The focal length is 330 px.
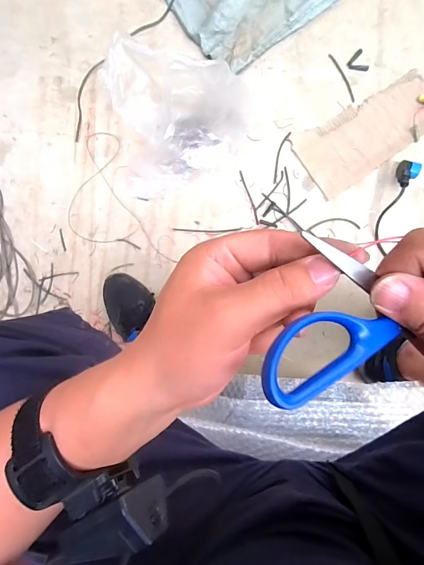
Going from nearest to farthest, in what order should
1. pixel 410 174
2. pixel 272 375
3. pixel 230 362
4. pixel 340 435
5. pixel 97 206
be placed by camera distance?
pixel 272 375 < pixel 230 362 < pixel 340 435 < pixel 410 174 < pixel 97 206

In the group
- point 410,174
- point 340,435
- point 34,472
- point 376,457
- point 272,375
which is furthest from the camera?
point 410,174

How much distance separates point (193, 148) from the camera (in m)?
0.69

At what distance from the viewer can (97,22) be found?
73.5 centimetres

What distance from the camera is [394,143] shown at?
0.69 metres

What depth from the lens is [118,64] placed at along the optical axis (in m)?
0.55

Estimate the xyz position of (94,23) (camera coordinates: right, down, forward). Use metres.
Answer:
(-0.261, -0.577, 0.736)

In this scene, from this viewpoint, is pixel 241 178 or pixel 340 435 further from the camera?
pixel 241 178

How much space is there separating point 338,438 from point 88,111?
0.81 metres

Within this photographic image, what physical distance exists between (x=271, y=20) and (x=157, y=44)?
25.0 cm

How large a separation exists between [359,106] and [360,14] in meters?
0.20

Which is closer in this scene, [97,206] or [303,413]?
[303,413]

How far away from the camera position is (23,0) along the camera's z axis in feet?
2.46

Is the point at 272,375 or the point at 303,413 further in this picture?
the point at 303,413

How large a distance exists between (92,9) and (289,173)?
0.57 m

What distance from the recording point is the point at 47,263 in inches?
30.00

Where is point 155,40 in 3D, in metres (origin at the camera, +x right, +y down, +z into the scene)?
(-0.123, -0.530, 0.724)

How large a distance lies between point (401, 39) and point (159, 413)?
35.15 inches

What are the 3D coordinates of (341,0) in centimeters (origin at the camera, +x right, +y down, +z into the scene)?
(27.5, -59.9, 70.2)

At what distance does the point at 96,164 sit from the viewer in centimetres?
74.4

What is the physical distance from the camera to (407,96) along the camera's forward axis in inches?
27.14

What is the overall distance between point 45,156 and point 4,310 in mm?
369

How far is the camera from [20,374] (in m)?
0.29
